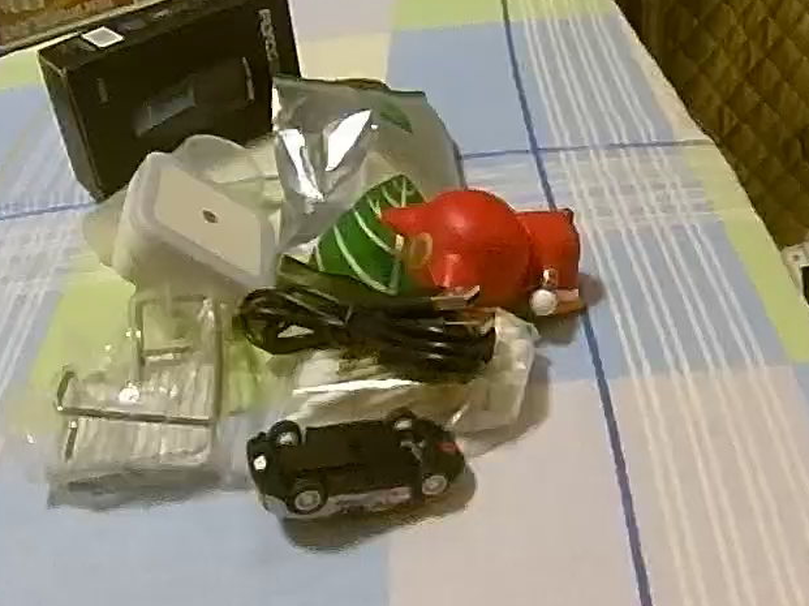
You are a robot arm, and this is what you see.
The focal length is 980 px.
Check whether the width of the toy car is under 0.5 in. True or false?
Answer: False
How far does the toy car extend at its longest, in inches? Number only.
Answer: 2.7
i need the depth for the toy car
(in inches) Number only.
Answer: 11.8
